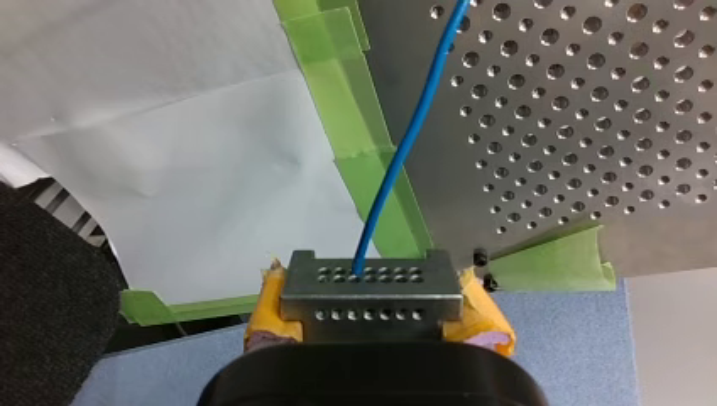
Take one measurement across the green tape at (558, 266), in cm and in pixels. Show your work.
True size ≈ 7.0 cm
Edge pixels: (507, 289), (598, 260)
Size in pixels = sqrt((598 - 507)^2 + (289 - 260)^2) = 96 px
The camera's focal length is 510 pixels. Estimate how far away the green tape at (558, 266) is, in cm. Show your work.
Depth = focal length * true size / size in pixels = 510 * 7.0 / 96 = 37.2 cm
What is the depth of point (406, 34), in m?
0.273
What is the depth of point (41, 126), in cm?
39.0
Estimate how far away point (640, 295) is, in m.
0.544
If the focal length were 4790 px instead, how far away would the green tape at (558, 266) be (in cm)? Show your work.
Depth = focal length * true size / size in pixels = 4790 * 7.0 / 96 = 349.3 cm
